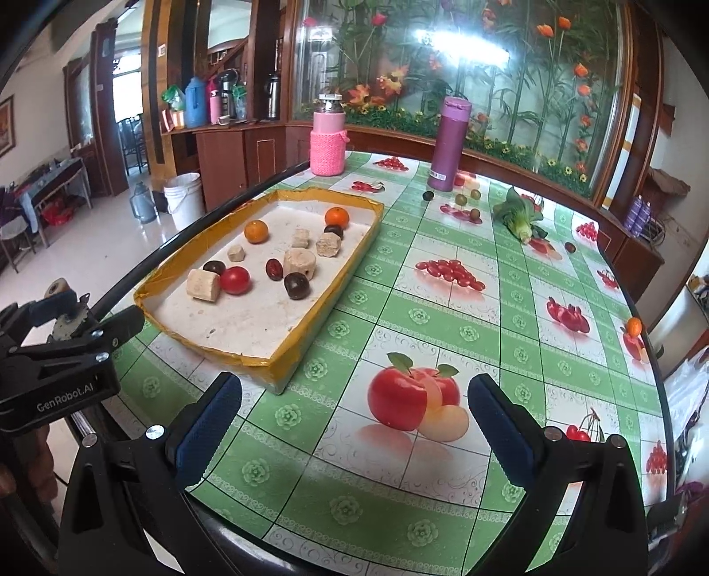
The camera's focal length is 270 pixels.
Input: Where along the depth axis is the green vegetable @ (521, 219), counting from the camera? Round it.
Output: 43cm
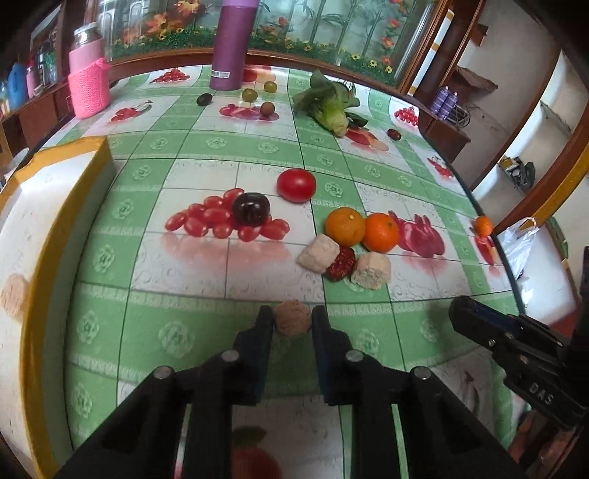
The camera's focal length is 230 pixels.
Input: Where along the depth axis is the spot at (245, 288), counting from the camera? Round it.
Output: 14cm
